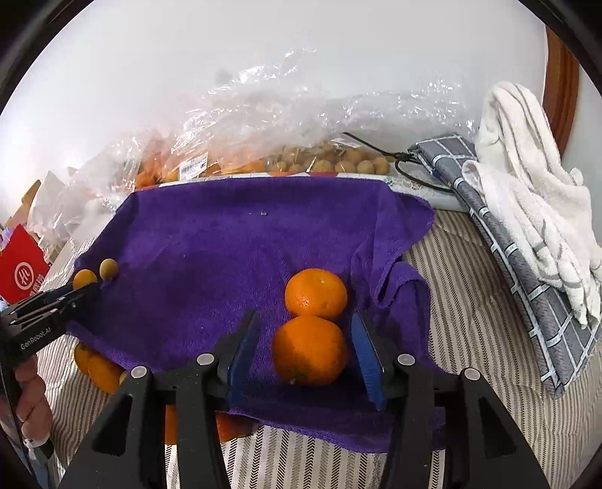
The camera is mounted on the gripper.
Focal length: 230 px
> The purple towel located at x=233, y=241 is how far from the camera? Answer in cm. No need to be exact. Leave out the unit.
22
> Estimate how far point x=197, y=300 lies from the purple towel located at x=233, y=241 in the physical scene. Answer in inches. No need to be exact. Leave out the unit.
3
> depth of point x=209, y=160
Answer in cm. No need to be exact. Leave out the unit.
29
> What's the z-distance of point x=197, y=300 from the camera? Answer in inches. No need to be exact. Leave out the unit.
7
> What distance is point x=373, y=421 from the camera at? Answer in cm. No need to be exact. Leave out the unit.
8
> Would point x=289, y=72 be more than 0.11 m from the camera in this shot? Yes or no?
Yes.
